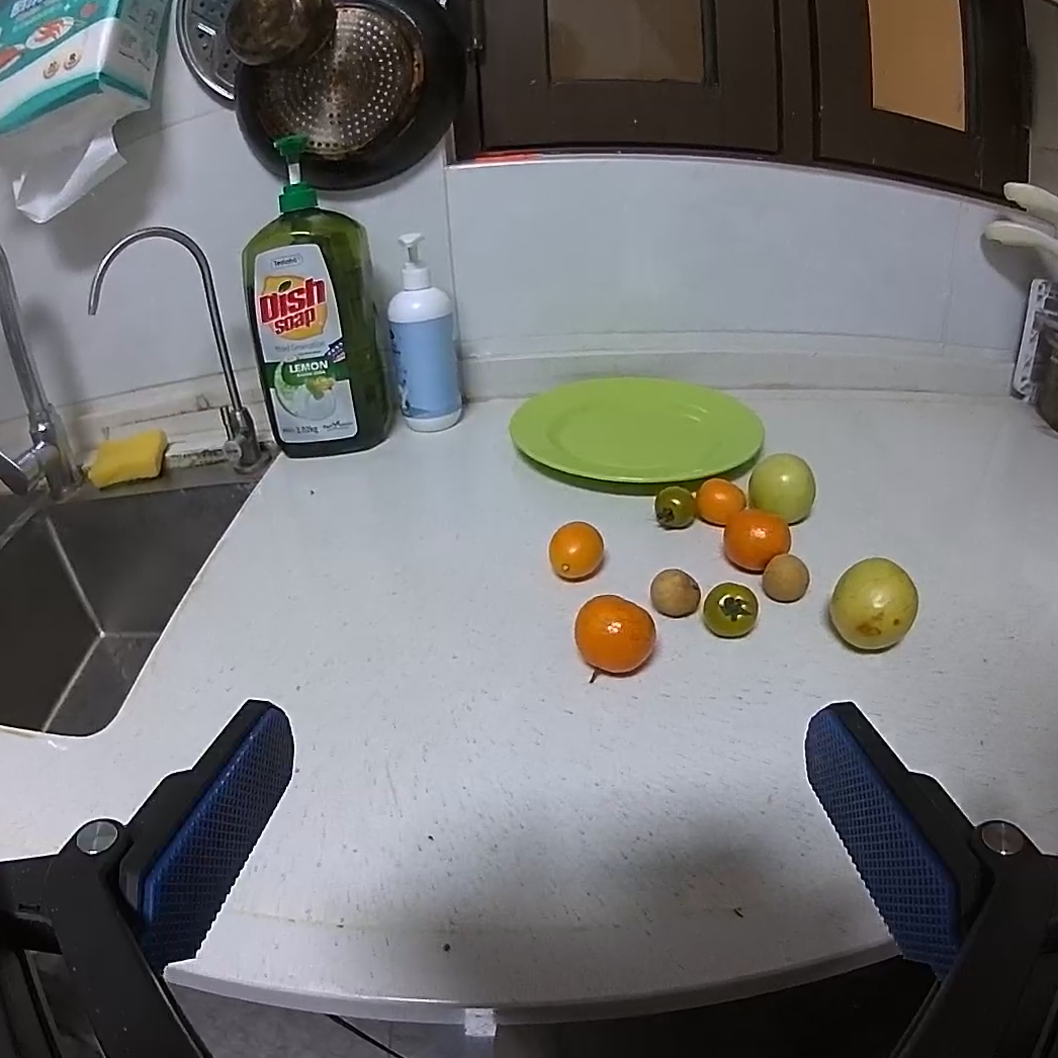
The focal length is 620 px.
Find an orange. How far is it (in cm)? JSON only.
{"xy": [613, 634], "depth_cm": 29.7}
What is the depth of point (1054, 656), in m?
0.28
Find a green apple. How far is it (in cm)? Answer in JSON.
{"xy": [782, 488], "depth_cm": 40.8}
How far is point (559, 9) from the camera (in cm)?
50.3
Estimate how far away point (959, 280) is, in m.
0.60
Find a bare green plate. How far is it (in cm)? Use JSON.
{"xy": [635, 432], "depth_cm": 55.5}
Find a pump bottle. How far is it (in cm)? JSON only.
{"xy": [426, 364], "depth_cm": 54.6}
